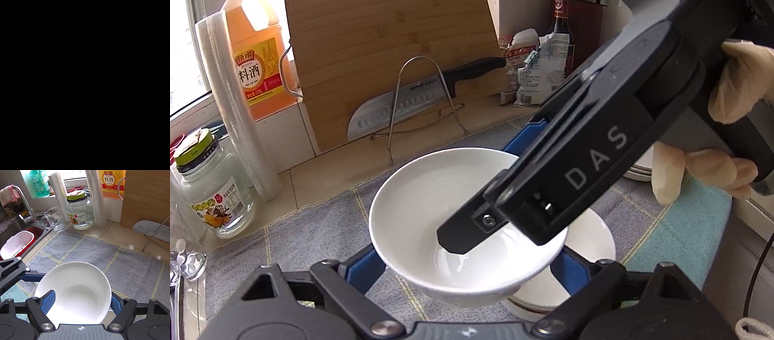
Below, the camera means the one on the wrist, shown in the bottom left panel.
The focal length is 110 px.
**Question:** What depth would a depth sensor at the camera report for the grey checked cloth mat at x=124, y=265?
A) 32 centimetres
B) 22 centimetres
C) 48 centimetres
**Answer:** A

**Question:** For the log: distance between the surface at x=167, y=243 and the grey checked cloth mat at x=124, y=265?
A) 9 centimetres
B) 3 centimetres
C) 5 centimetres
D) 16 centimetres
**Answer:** D

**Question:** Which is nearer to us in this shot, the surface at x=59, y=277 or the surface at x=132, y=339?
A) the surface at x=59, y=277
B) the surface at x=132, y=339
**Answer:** B

